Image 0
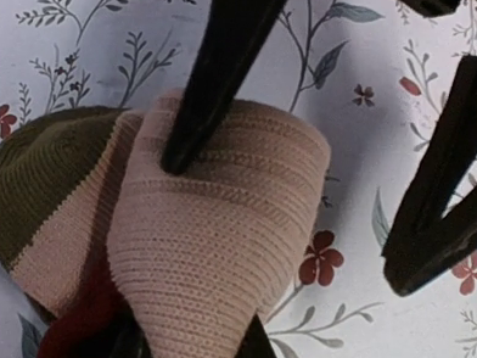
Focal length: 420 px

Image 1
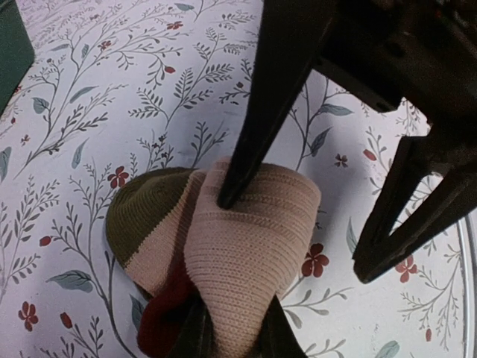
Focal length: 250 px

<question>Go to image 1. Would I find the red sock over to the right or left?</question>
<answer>left</answer>
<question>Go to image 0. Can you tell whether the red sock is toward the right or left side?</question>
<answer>left</answer>
